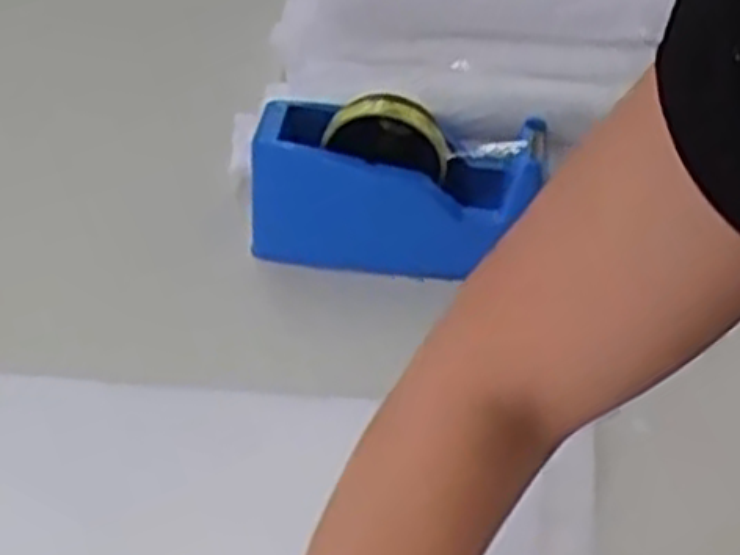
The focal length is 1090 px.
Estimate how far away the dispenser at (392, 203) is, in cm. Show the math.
Edges: (248, 161), (543, 183)
Actual span: about 21.0 cm
Span in the image = sqrt((543 - 248)^2 + (183 - 161)^2) = 296 px
Distance from the camera = focal length * actual span / span in the image = 1090 * 21.0 / 296 = 77.3 cm
